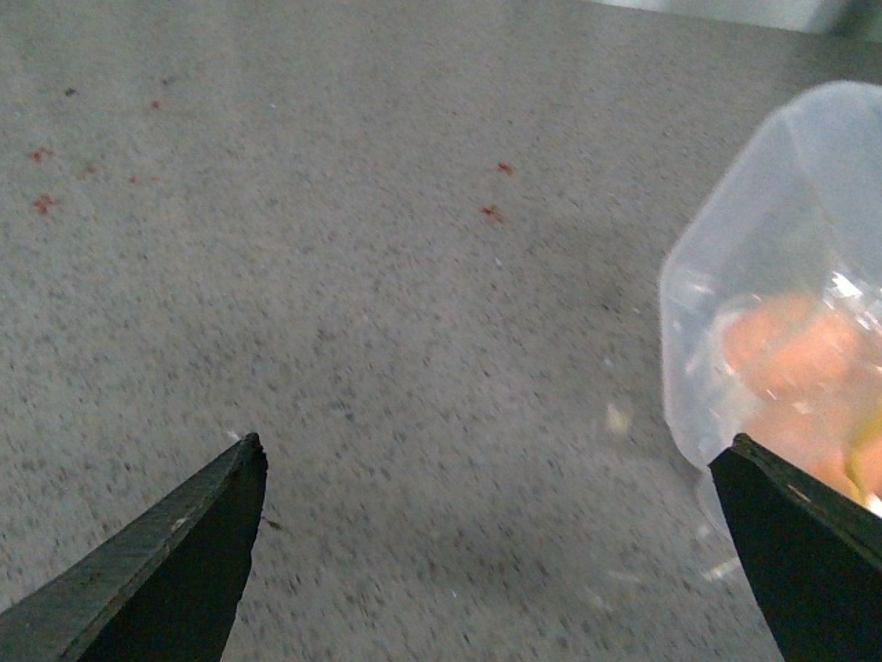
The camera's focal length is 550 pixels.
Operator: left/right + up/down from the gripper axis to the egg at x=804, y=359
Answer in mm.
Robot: 121 millimeters to the right / 34 millimeters down
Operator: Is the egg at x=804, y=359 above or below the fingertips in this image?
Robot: above
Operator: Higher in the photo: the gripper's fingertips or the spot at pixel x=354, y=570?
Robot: the gripper's fingertips
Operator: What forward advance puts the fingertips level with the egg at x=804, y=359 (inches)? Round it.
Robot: 3 inches
